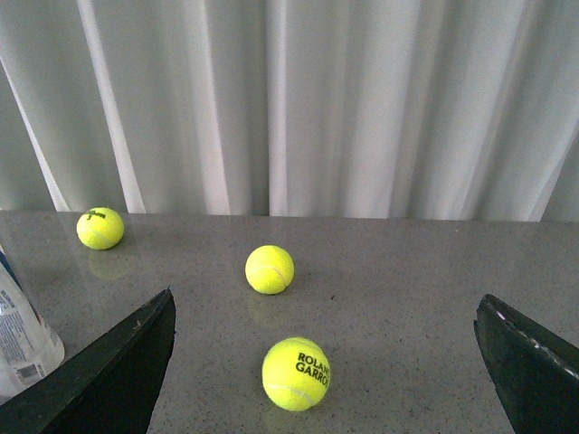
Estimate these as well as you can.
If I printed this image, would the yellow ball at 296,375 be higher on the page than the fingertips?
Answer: No.
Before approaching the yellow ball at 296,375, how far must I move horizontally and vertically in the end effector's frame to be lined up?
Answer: 0.3 centimetres left; 21.6 centimetres down.
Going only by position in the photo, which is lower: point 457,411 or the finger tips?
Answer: Point 457,411.
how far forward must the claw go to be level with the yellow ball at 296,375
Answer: ~13.7 centimetres.
